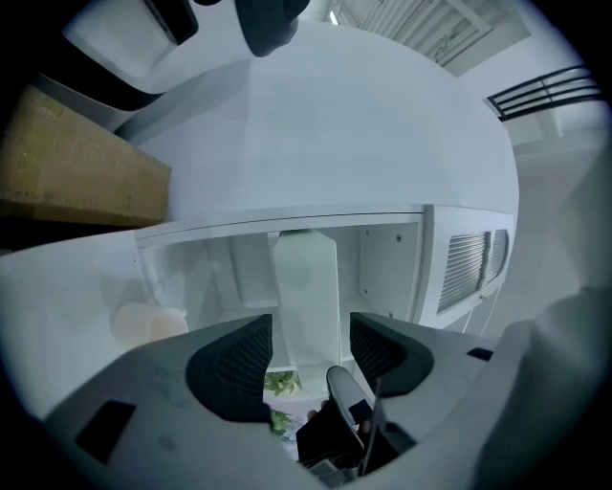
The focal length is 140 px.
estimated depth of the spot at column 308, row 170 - 38.6 cm
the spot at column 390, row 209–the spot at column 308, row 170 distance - 27.7 cm
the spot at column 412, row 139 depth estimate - 40.7 cm
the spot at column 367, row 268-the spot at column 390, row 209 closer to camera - the spot at column 390, row 209
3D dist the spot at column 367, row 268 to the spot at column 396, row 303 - 13.6 cm
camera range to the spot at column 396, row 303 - 27.3 cm
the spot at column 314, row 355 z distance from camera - 14.8 cm
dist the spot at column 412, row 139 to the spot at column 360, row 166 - 28.3 cm
